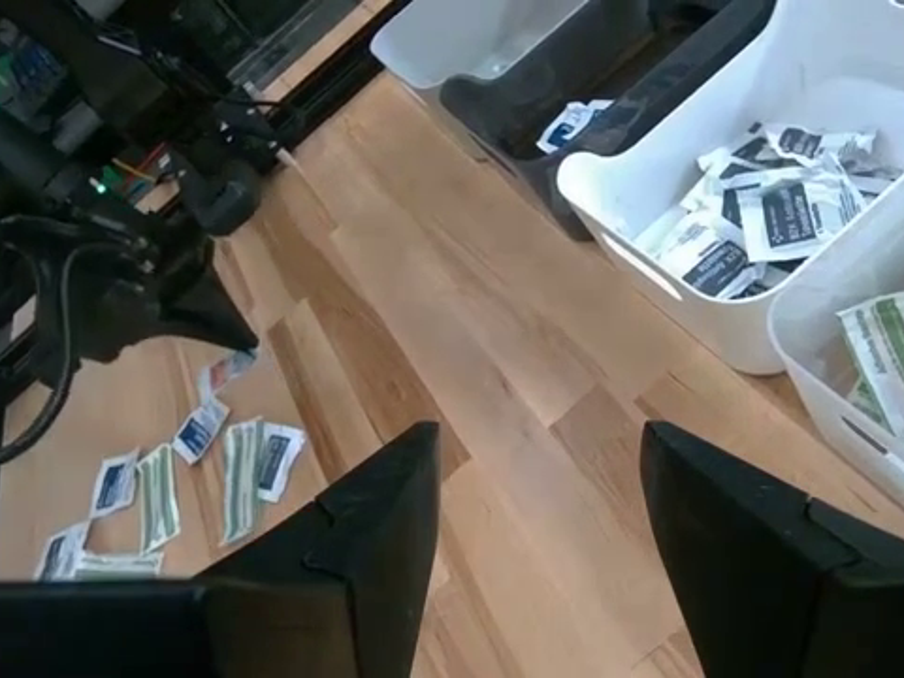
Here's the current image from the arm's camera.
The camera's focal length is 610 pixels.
Q1. tool tip to the white bin at column 859, row 64, in tool frame
Reply in plain English.
A1. Expressed in the hand's own frame, the displacement to the white bin at column 859, row 64 is 0.196 metres right, 0.080 metres up and 0.276 metres forward.

Q2. What's the lateral misalignment of the white packet at column 206, row 420 relative to the jaws? Reply in plain English.
A2. The off-center distance of the white packet at column 206, row 420 from the gripper centerline is 0.236 metres left.

Q3. Which direction, left or right, aligns the end effector with the green-and-white packet at column 897, row 336? Reply in plain English.
A3. To center on the green-and-white packet at column 897, row 336, the arm must translate right.

Q4. Is the gripper going to be short of the green-and-white packet at column 897, row 336 even after moving 0.22 metres in the direction it points?
A4. no

Q5. Quick check: fingertips to the white packet at column 206, row 420, along the approach axis, how far? Reply in plain English.
A5. Along where the gripper points, the separation between its tips and the white packet at column 206, row 420 is 0.330 metres.

